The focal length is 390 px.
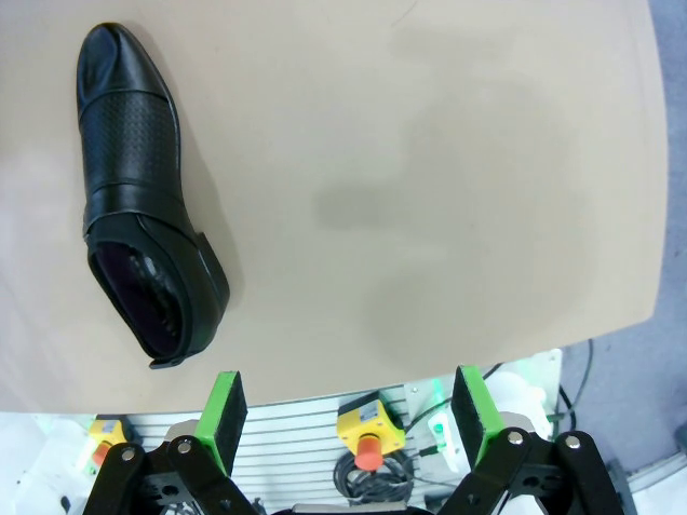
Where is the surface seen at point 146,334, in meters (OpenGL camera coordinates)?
(-0.144, -0.056, -0.259)

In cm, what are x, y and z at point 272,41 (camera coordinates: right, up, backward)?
(-5.2, 16.0, -25.7)

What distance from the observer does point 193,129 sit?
285 millimetres

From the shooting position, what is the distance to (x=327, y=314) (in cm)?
34.9

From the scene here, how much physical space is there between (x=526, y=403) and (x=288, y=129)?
0.470m

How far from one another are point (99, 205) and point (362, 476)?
593 millimetres

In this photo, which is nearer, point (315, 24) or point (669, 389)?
point (315, 24)

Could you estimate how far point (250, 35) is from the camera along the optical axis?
0.255 m

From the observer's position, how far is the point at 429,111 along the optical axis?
27.6cm

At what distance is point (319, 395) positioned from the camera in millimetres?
389

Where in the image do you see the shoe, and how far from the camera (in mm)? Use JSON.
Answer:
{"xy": [139, 215], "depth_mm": 227}

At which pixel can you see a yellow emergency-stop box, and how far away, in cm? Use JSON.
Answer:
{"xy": [367, 425], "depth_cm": 51.4}

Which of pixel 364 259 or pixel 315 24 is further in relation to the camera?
pixel 364 259

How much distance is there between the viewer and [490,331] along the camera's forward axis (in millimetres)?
352

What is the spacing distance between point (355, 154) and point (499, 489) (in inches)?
10.11

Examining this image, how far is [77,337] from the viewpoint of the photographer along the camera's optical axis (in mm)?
376

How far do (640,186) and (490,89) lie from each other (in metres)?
0.174

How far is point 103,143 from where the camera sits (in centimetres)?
23.2

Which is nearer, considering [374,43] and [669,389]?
[374,43]
